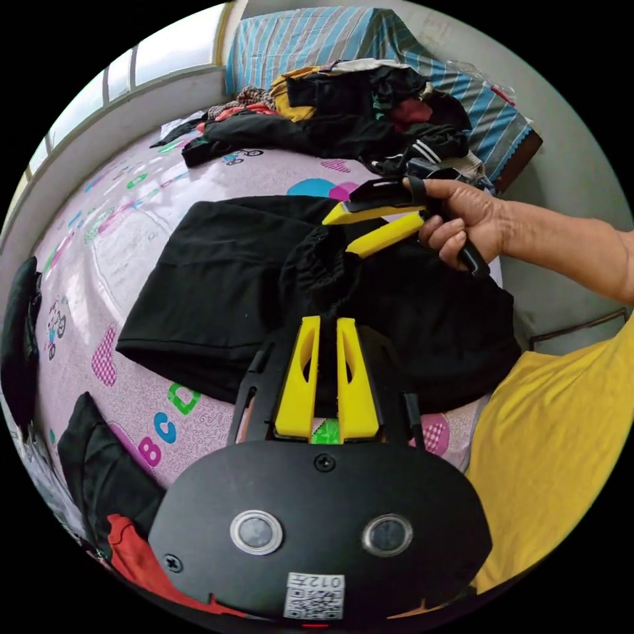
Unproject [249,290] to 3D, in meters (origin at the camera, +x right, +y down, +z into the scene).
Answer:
(-0.099, -0.045, 0.255)

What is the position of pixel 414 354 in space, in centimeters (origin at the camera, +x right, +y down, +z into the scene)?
(14.1, 4.8, 25.2)

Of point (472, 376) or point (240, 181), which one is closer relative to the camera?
point (472, 376)

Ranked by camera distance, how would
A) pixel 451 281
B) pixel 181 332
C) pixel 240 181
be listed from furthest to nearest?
pixel 240 181 > pixel 451 281 > pixel 181 332

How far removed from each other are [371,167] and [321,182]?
23.8 centimetres

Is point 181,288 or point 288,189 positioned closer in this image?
point 181,288

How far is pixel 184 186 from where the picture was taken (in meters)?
0.37

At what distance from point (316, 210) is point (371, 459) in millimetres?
382

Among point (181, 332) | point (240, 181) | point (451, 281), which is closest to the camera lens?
point (181, 332)

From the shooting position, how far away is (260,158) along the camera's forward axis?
0.45 metres

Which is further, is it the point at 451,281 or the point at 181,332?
the point at 451,281

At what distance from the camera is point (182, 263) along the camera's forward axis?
0.839 ft

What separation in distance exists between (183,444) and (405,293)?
41.4cm

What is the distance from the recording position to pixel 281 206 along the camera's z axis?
318 millimetres

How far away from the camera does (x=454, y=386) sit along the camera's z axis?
240mm

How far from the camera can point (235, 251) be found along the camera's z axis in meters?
0.27

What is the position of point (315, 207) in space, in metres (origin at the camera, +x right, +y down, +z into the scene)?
(-0.007, -0.226, 0.327)

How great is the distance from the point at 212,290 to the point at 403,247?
0.34m

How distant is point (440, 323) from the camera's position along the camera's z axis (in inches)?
10.79

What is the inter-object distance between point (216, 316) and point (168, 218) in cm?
33.8

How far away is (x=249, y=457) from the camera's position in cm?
4.7

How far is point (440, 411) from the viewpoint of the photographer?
252 mm

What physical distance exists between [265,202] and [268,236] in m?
0.09
